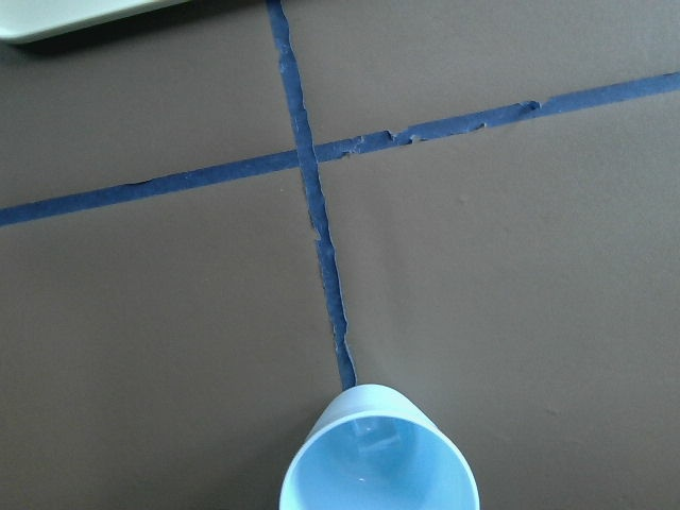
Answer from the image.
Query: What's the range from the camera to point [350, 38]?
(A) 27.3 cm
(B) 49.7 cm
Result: A
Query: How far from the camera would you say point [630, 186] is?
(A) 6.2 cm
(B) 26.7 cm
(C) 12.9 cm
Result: B
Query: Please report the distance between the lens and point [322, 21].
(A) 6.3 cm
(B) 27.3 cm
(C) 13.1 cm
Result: B
